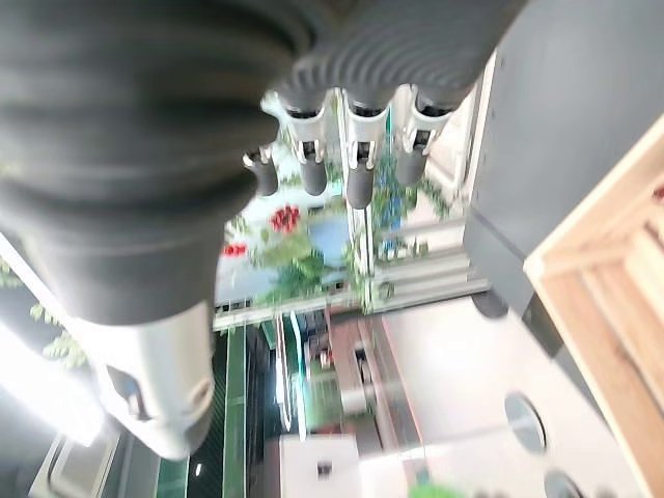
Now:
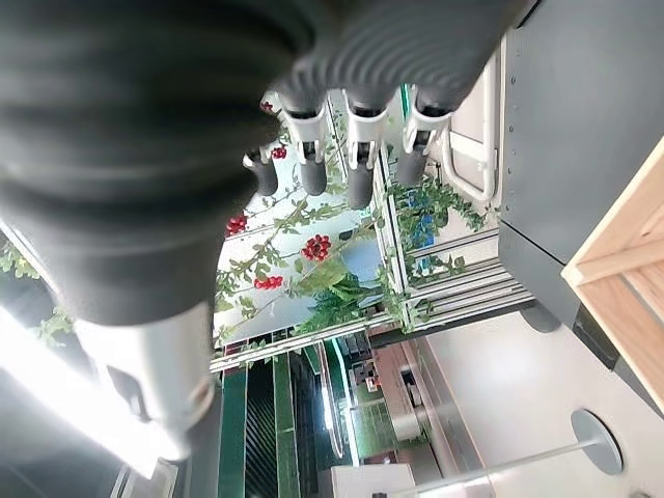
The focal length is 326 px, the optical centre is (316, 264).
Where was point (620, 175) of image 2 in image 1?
[590, 175]
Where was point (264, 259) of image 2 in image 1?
[229, 226]
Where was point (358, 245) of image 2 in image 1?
[327, 220]
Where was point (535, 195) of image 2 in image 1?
[505, 187]
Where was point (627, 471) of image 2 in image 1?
[548, 450]
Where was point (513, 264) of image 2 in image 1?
[475, 252]
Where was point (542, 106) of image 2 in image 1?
[524, 97]
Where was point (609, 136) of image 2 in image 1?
[585, 134]
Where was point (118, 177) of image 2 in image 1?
on the gripper
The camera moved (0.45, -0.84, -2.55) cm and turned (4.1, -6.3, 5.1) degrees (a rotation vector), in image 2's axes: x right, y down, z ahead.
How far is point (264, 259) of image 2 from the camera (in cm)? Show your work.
Same point in image 1: (229, 226)
Lens distortion: small
Corrected for the turn = (229, 226) rotated by (-4.1, 6.3, -5.1) degrees = (265, 256)
Parallax in y = 256 - 259 = -3 px, too small to triangulate
Estimated depth ≈ 109.5 cm
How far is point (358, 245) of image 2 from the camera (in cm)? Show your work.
Same point in image 1: (327, 220)
Lens distortion: small
Corrected for the turn = (327, 220) rotated by (-4.1, 6.3, -5.1) degrees = (360, 241)
Parallax in y = 241 - 245 = -4 px, too small to triangulate
Estimated depth ≈ 112.4 cm
